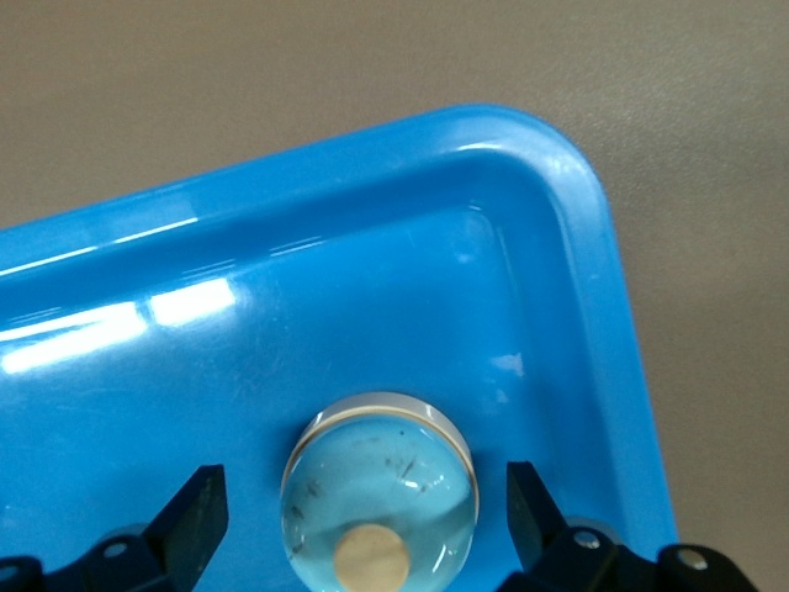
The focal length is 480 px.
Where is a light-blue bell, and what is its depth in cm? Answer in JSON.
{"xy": [379, 493], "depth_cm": 12.9}
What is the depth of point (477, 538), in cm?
16.7
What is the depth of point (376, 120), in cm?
15.7
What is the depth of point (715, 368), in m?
0.16
